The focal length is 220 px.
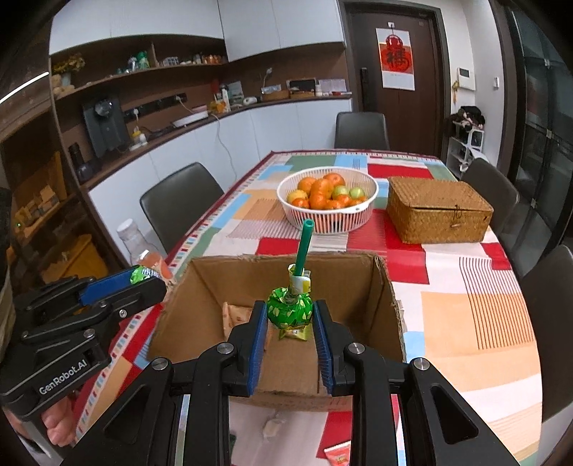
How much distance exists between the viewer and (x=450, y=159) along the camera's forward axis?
161.8 centimetres

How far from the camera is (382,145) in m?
1.346

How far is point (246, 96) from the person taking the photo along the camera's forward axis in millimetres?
1863

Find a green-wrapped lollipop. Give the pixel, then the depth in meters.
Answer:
(289, 311), 0.109 meters

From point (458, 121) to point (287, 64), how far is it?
167.9cm

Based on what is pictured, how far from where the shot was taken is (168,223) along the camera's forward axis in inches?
30.44

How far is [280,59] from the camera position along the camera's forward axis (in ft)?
5.020

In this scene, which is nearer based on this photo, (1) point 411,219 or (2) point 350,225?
(1) point 411,219

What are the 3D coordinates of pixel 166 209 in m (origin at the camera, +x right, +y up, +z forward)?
(-0.490, 0.147, 0.771)

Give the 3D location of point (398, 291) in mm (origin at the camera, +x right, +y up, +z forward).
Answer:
(193, -81, 357)

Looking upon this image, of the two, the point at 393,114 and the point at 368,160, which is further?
the point at 393,114

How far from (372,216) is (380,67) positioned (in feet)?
6.581

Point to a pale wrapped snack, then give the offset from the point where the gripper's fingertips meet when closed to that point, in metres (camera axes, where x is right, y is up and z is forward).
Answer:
[236,314], offset (-0.078, -0.061, 0.175)

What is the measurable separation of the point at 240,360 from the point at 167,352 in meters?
0.183

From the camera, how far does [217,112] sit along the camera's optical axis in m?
1.461

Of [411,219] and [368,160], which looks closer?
[411,219]

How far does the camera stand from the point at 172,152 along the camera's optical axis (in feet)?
3.383

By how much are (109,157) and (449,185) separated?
5.325 ft

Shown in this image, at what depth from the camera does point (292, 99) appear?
1587mm
